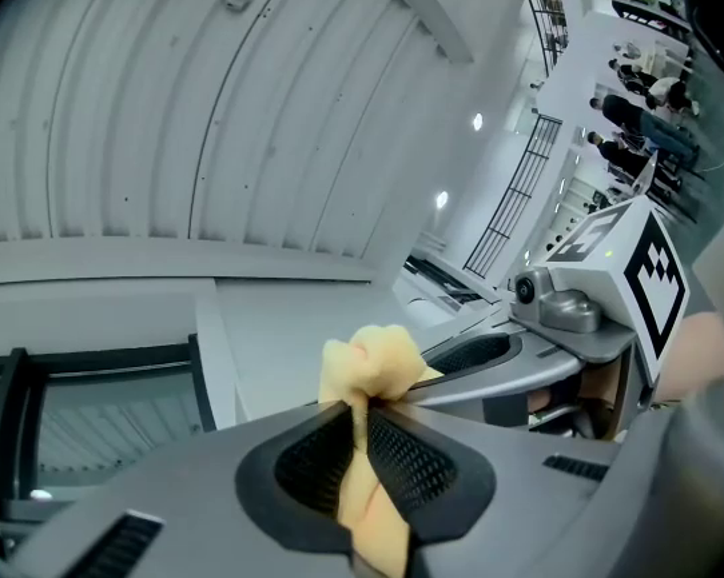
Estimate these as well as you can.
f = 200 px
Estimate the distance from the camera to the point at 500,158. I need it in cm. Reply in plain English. 495.7cm or so.
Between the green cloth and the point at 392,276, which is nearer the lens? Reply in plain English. No green cloth in view, so I can't say.
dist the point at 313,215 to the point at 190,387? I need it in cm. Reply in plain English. Roughly 117.7cm in a straight line.
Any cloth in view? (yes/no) Yes.
